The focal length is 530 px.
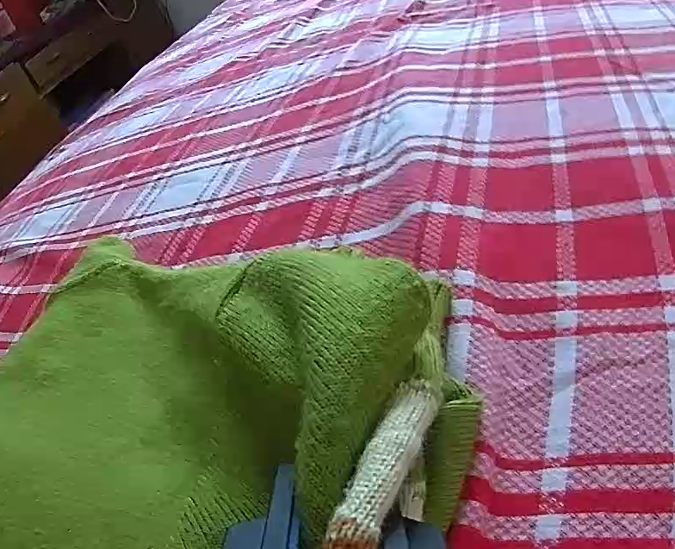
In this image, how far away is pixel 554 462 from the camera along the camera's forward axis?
0.126m

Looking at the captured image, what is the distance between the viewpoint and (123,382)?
16.8 cm

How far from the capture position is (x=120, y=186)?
0.396 metres

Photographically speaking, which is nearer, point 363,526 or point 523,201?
point 363,526

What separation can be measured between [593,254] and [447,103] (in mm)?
147

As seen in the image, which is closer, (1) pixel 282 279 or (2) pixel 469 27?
(1) pixel 282 279

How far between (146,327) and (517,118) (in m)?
0.203

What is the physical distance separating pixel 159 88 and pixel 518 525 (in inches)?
25.53

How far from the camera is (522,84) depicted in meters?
0.280

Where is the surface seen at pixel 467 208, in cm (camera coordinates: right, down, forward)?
(5.3, -2.8, 21.1)

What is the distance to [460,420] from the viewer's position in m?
0.131

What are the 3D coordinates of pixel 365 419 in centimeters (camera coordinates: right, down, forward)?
(0.6, 3.1, 11.1)

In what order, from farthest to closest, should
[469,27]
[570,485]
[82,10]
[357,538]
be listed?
[82,10] > [469,27] > [570,485] > [357,538]

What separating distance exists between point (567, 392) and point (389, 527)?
75 millimetres

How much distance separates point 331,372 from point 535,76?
0.250m

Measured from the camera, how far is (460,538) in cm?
12.0

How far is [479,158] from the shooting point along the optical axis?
0.236 meters

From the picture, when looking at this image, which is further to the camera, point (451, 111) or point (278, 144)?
point (278, 144)

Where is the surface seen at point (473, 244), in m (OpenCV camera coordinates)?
(0.051, -0.012, 0.194)

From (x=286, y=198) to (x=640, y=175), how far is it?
17.4cm

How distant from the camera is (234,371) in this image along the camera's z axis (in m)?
0.147

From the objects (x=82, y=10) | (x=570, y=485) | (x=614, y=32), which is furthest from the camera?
(x=82, y=10)

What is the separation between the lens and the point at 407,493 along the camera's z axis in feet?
0.340
